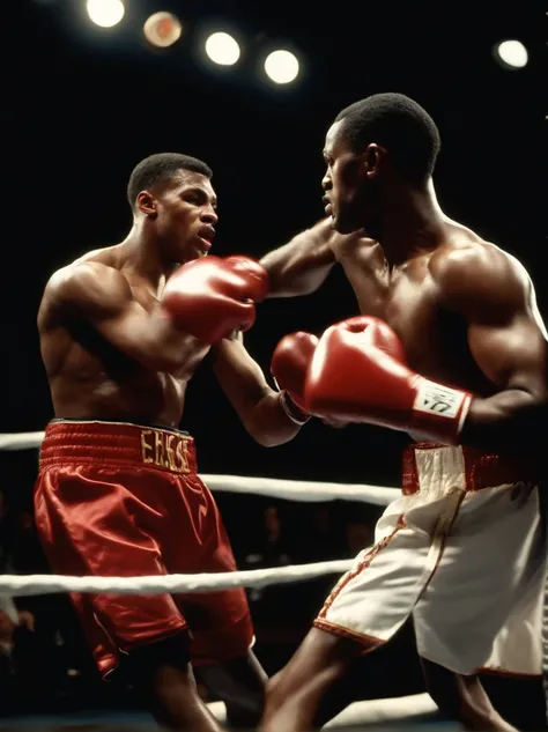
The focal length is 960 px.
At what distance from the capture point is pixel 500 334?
58.6 inches

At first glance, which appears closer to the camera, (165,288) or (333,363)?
(333,363)

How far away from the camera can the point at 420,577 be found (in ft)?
5.07

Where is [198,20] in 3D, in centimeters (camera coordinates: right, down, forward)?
(-35, -159, 443)

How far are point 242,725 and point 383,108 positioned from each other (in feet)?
4.52

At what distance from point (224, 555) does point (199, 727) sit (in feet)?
1.46

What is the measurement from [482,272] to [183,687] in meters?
0.95

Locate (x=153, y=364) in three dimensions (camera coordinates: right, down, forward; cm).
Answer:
(-25, 0, 197)

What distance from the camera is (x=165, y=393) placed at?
6.95 ft

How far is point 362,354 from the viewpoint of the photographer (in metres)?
1.53

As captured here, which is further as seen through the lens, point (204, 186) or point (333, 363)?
point (204, 186)

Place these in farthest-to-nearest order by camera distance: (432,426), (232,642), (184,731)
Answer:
(232,642)
(184,731)
(432,426)

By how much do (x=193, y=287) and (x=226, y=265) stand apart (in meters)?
0.12

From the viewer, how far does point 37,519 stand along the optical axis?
200 cm

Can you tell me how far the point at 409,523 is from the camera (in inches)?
63.6

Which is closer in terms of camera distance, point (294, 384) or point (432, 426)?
point (432, 426)

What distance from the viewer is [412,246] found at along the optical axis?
171 centimetres

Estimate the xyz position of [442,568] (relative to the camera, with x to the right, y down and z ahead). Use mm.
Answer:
(271, 326, 1555)

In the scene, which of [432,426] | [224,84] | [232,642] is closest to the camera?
[432,426]

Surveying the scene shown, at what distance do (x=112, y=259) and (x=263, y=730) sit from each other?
118cm

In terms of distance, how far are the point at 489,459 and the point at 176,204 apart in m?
1.06

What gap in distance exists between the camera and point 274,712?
1.44 meters

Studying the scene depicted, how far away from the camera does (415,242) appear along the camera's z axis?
1706 millimetres
